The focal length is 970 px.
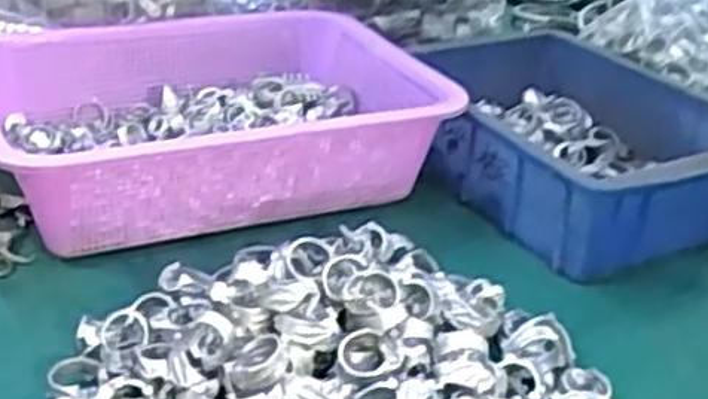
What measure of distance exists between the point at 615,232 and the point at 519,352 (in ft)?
0.411

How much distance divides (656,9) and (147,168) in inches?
16.82

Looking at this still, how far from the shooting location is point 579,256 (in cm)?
58.7

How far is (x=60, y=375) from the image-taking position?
0.458 meters

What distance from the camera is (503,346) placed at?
0.495 meters

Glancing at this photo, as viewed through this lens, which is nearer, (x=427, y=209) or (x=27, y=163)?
(x=27, y=163)

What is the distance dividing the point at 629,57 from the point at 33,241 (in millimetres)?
451

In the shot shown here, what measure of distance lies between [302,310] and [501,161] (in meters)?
0.224

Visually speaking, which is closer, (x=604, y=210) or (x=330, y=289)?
(x=330, y=289)

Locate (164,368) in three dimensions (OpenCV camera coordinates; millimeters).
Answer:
(-87, 77, 445)

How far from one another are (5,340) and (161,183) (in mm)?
151

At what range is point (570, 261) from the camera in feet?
1.933

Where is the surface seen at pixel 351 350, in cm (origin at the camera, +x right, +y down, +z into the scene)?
(-0.1, 7.0, 45.2)

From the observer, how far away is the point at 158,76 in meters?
0.737

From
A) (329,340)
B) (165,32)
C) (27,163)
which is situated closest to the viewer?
(329,340)

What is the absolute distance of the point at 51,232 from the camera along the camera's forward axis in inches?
21.98

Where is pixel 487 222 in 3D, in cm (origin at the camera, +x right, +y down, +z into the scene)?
(8.8, 1.5, 65.3)

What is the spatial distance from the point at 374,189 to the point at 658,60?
0.249 metres

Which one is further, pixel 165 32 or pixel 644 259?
pixel 165 32

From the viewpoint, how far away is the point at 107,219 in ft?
1.855

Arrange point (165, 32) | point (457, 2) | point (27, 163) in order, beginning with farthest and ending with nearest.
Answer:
point (457, 2), point (165, 32), point (27, 163)

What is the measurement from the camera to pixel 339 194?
2.055 feet

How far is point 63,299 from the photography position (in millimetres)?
530
